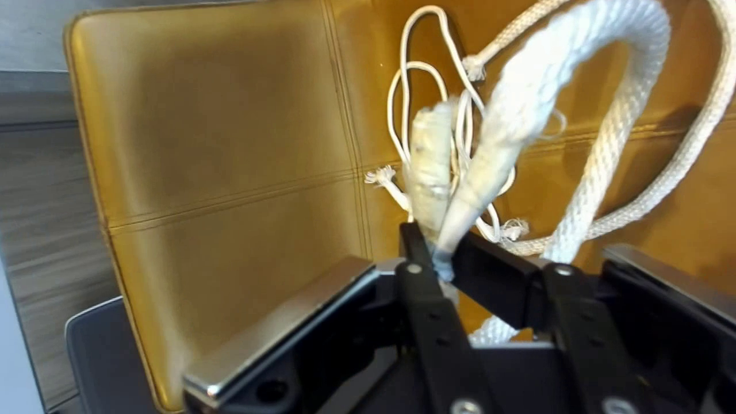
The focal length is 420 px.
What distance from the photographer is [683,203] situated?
0.35m

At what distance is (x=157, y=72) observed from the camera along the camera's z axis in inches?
14.10

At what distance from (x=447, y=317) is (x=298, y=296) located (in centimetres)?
4.0

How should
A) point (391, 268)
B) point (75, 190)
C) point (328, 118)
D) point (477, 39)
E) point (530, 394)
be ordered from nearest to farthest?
point (530, 394) < point (391, 268) < point (477, 39) < point (328, 118) < point (75, 190)

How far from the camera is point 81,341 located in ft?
2.84

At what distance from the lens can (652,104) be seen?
35.4 cm

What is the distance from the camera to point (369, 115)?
0.50 meters

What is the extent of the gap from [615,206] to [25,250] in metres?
1.15

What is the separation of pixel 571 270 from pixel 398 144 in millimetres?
384

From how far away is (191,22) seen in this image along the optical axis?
37.3 centimetres

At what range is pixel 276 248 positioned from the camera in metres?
0.45

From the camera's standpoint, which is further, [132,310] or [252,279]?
[252,279]

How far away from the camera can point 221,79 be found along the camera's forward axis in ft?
1.30

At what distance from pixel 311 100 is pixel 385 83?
0.290 ft

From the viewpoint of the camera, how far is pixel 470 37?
1.394 feet

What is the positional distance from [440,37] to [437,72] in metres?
0.04

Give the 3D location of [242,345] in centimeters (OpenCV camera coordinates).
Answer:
(-2.8, 3.1, 9.3)

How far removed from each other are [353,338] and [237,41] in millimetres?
365

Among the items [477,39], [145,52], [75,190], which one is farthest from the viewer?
[75,190]

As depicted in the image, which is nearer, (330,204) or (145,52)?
(145,52)

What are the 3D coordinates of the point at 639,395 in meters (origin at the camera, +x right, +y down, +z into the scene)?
(0.045, 0.032, 0.071)

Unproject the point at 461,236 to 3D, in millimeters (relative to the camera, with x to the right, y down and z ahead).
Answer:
(34, 11, 155)

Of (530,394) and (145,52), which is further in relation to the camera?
(145,52)
